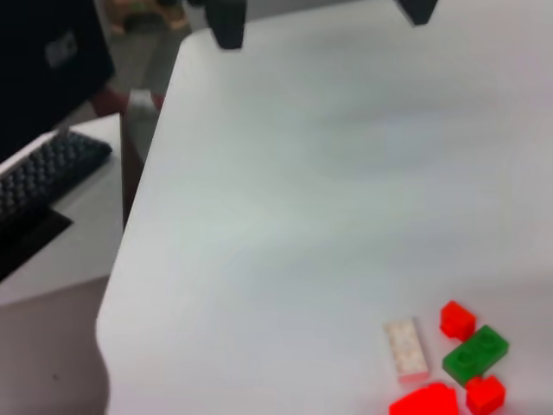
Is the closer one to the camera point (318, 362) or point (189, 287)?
point (318, 362)

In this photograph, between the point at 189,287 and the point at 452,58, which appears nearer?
the point at 189,287

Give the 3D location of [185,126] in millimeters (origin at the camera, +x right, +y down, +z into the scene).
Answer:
(-88, -77, 478)

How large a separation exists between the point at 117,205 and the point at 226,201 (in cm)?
39.1

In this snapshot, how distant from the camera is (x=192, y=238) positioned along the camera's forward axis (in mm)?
376

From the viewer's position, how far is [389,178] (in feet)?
1.234

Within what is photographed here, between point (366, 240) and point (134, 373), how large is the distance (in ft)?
0.536

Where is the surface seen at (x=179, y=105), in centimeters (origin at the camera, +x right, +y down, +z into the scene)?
(-9.9, -10.1, 50.4)

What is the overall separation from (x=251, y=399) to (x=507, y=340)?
13.8cm

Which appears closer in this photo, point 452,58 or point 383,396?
point 383,396

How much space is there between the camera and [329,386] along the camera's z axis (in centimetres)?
27.8

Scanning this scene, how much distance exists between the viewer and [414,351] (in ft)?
0.898

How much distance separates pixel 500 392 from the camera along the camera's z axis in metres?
0.244

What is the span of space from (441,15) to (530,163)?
0.744ft

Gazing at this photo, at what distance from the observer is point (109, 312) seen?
344mm

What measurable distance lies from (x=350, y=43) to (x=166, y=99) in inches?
7.45

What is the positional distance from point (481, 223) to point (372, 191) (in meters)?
0.076

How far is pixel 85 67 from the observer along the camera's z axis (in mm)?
757

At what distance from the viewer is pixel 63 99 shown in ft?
2.430

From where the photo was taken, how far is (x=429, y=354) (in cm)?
27.9

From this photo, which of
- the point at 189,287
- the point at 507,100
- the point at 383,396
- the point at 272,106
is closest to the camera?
the point at 383,396

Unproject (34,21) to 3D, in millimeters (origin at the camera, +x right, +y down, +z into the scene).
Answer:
(-308, -235, 656)

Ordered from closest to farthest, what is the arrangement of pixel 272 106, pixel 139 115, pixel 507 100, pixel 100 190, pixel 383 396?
1. pixel 383 396
2. pixel 507 100
3. pixel 272 106
4. pixel 100 190
5. pixel 139 115
